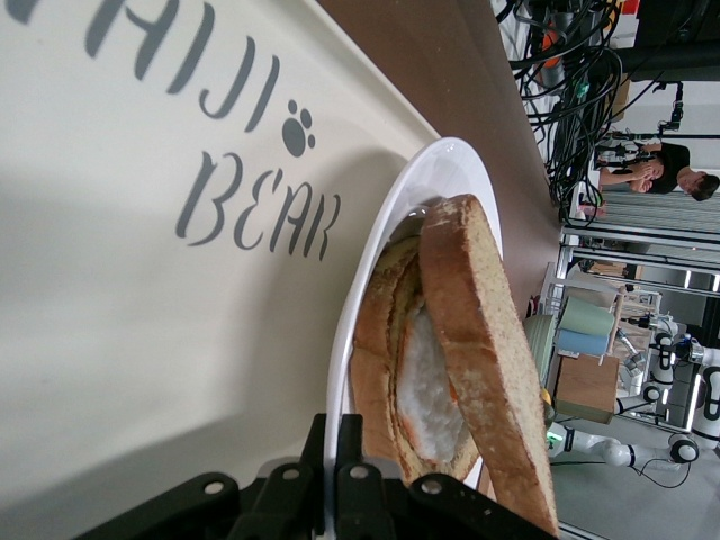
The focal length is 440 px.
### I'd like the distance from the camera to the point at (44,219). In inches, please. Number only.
3.7

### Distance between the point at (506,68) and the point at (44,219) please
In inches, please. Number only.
17.0

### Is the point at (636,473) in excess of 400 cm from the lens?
No

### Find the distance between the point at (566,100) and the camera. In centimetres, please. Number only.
66.2

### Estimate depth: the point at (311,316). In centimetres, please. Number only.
18.7

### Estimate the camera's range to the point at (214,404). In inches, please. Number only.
5.7

